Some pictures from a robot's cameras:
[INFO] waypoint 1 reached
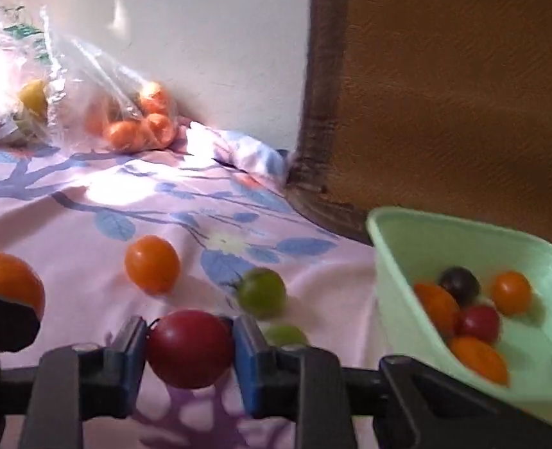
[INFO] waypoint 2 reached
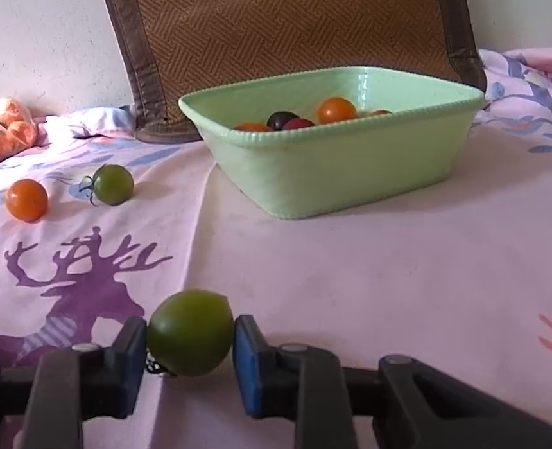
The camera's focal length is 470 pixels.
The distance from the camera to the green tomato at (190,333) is 5.3 in.
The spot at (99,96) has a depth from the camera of 20.6 in.
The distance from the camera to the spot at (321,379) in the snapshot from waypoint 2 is 3.4 in.
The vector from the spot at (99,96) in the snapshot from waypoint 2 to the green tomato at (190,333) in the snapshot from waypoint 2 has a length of 18.4 in.
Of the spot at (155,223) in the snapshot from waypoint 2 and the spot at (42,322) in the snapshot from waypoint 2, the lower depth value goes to the spot at (42,322) in the snapshot from waypoint 2.
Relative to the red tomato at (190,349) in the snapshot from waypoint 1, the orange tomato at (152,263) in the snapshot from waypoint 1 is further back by 4.8 in.
